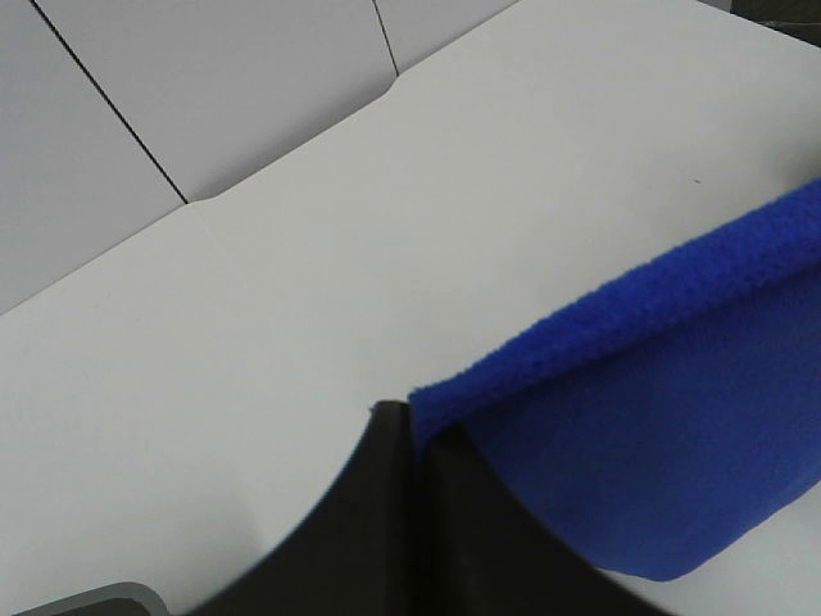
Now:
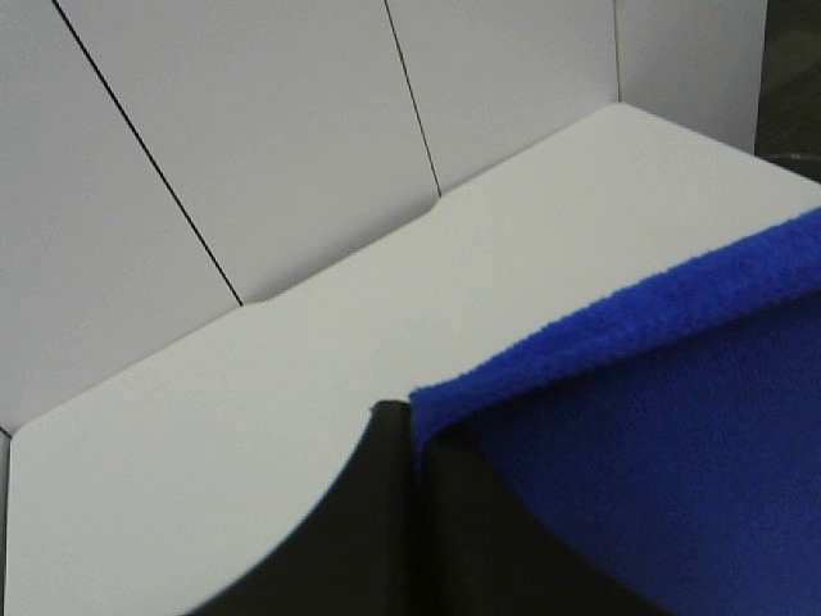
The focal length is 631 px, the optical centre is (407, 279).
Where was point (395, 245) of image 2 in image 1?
[351, 132]
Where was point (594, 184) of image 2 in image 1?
[565, 54]
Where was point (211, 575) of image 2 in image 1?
[172, 485]
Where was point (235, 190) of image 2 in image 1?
[163, 72]
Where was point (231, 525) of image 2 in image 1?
[190, 433]
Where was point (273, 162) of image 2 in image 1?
[204, 37]
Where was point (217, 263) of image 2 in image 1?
[153, 158]
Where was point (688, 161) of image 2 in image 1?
[666, 23]
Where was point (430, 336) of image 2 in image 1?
[392, 229]
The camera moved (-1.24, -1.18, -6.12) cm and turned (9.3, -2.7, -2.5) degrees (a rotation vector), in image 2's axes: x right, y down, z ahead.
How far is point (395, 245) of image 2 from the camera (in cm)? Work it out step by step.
Match in image 1: (351, 132)
Lens distortion: small
Without the rotation = (351, 132) rotated by (-9.3, 2.7, 2.5) degrees = (386, 236)
Parallax in x = 386 - 395 = -9 px, too small to triangulate
Depth: about 108.1 cm
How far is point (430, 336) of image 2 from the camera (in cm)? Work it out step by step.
Match in image 1: (392, 229)
Lens distortion: small
Without the rotation = (392, 229) rotated by (-9.3, 2.7, 2.5) degrees = (422, 332)
Parallax in x = 422 - 430 = -8 px, too small to triangulate
Depth: about 89.8 cm
